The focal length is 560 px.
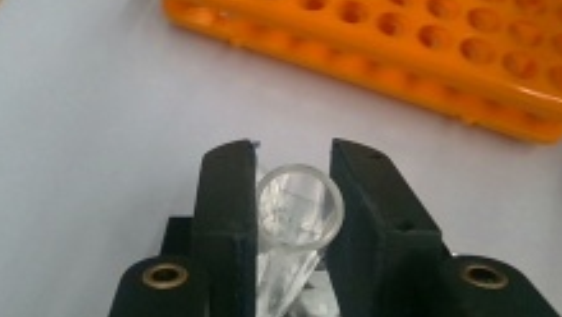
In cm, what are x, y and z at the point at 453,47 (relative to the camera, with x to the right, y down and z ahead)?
(8.7, -5.7, 28.9)

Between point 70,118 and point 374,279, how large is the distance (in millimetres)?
262

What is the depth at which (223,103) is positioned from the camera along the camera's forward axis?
1.041 feet

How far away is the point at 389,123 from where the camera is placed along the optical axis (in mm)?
322

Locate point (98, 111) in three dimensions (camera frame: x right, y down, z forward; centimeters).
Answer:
(-10.4, -2.7, 30.7)

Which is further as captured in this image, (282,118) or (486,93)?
(282,118)

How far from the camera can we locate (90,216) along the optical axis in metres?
0.280

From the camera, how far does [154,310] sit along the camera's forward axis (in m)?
0.065

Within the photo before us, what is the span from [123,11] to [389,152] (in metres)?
0.183

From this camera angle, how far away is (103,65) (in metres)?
0.321

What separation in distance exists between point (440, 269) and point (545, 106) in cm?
23.9

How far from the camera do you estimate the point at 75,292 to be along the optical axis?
26.2cm

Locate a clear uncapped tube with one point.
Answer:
[292,216]

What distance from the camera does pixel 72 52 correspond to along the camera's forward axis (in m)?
0.322

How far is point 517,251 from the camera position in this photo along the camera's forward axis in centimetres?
29.6

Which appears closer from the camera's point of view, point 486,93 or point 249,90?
point 486,93

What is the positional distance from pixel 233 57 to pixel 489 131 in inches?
6.07

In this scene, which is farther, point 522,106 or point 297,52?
point 297,52
